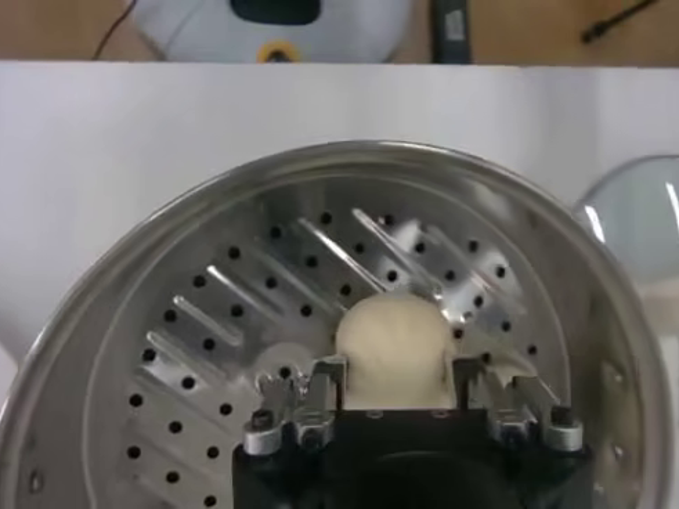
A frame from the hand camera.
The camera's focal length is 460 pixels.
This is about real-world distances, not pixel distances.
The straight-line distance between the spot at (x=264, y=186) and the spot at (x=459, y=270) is 123 mm.
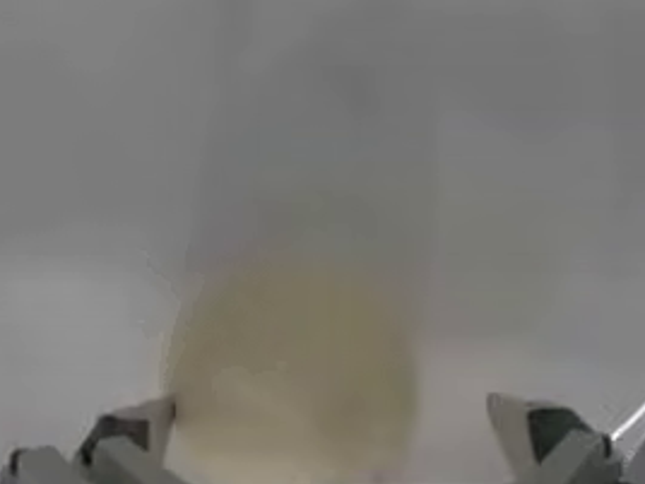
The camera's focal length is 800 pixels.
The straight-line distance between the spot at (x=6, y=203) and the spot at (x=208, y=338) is 72 mm.
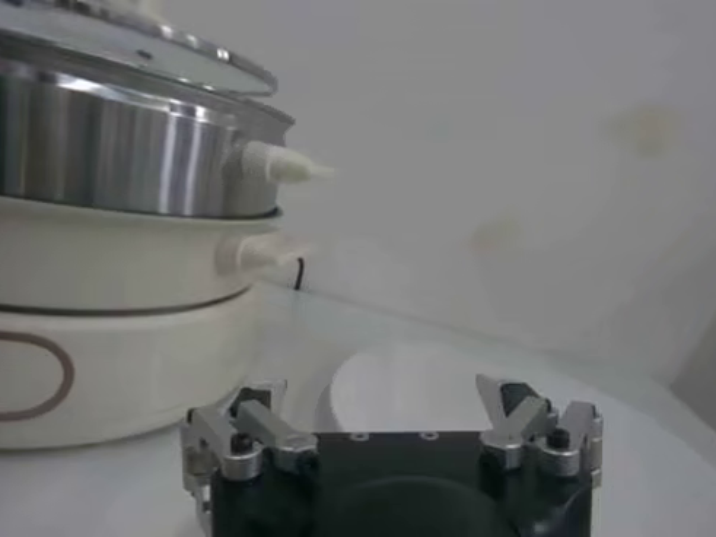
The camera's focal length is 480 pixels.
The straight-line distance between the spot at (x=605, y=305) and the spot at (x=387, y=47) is 467 mm.
